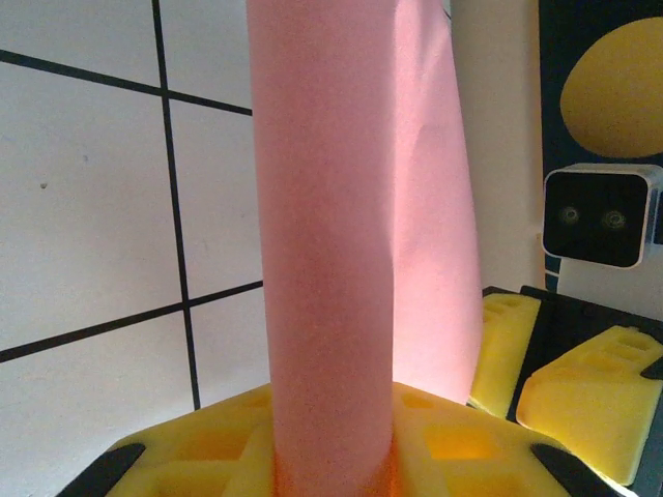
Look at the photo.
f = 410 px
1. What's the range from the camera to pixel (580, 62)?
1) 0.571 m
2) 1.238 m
1
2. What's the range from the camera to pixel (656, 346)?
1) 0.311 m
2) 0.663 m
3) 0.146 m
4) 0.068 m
3
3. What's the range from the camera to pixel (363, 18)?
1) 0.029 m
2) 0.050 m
2
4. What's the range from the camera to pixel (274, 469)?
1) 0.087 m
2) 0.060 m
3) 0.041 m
2
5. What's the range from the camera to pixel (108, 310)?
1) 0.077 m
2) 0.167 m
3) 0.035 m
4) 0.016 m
2
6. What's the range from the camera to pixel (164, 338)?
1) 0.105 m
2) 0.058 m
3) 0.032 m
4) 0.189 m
4
